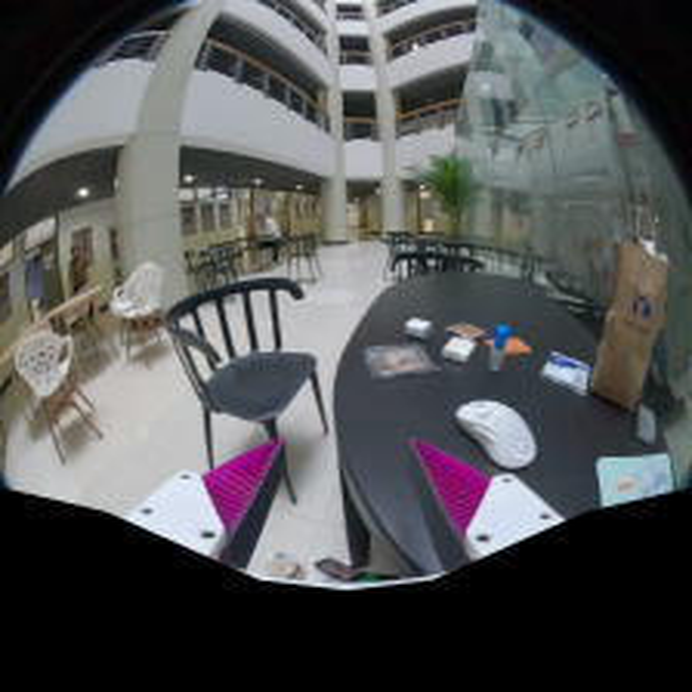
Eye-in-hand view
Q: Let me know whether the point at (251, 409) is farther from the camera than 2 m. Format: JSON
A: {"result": false}
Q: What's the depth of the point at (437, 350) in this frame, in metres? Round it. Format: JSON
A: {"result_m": 0.52}
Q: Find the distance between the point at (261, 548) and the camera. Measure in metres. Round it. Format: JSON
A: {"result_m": 0.82}
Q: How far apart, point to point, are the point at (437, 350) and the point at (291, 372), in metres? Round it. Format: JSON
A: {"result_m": 0.67}
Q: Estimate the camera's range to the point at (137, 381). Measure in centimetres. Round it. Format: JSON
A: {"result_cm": 196}
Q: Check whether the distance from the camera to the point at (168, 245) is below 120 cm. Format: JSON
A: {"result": false}
